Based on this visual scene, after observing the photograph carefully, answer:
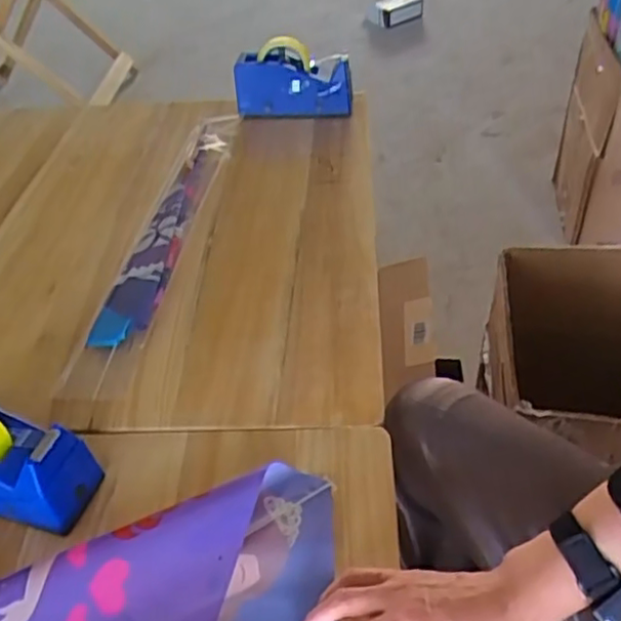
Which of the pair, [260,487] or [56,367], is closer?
[260,487]

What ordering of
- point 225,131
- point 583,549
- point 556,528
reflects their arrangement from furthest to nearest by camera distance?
point 225,131 > point 556,528 > point 583,549

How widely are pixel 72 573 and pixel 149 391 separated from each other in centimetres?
23.0

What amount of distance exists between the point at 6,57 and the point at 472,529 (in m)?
2.293

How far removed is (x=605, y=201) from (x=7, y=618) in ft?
5.139

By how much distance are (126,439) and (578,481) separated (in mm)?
460

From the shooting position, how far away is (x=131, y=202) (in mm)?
1094

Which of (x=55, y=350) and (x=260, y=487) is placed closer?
(x=260, y=487)

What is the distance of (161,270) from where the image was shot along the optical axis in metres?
0.871

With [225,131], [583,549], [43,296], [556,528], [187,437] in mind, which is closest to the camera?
[583,549]

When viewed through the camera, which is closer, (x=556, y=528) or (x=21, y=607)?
(x=556, y=528)

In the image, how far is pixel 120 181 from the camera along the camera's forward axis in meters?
1.102

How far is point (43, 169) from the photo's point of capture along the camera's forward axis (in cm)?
114.5

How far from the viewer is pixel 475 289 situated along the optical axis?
1.819 metres

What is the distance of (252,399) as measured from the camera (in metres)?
0.734

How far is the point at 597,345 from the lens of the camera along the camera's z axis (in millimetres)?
1053

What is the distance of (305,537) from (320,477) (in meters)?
0.067

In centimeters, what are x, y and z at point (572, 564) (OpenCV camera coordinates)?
(17.9, 17.3, 44.7)

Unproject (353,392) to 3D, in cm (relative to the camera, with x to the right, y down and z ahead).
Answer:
(4.7, 9.2, 73.0)

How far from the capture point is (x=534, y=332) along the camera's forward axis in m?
1.045

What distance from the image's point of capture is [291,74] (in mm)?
1181

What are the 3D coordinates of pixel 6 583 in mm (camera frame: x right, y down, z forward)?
(-257, 231, 553)

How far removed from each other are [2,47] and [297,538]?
7.208 ft
